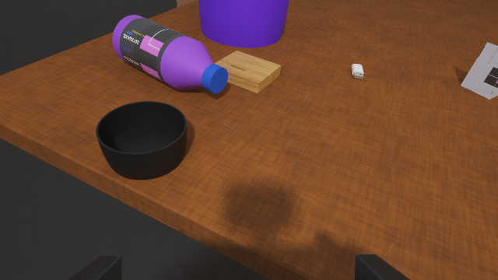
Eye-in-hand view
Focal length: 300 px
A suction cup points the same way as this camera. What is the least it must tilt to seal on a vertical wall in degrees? 40
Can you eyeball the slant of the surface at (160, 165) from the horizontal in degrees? 85
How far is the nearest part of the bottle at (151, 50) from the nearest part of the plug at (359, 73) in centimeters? 19.3
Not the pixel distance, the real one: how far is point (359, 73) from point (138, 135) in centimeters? 31.3
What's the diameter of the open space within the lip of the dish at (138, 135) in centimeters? 7.1
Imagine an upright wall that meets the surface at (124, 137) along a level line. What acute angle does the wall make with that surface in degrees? 89
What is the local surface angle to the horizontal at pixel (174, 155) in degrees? 86
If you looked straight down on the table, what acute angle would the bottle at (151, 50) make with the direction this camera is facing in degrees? 56
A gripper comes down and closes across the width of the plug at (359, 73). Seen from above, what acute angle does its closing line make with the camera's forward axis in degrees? 79
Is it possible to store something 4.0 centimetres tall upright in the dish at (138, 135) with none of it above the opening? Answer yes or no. no
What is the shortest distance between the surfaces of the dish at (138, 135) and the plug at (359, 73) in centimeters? 26.5
